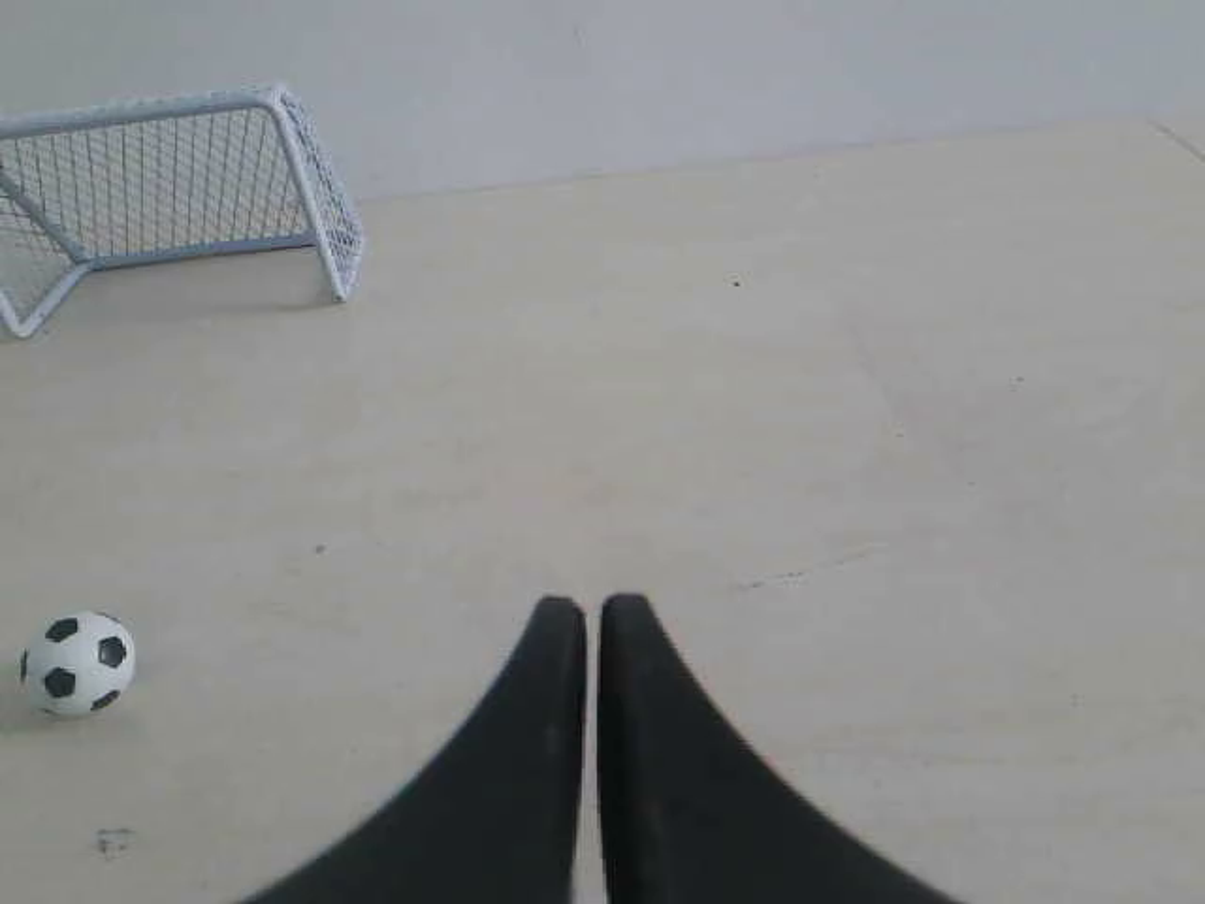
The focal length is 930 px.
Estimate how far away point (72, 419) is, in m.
0.489
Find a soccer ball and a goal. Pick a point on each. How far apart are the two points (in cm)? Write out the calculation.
Soccer ball: at (76, 663), depth ~ 31.3 cm
Goal: at (172, 189), depth ~ 63.9 cm
Gap in the image plane ~ 26.5 cm
Depth gap = 63.9 - 31.3 = 32.6 cm
Straight-line distance = sqrt(gap in the image plane**2 + depth gap**2) = sqrt(26.5**2 + 32.6**2) = 42.0 cm
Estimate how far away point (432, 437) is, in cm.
43.8
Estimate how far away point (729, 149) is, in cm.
65.5
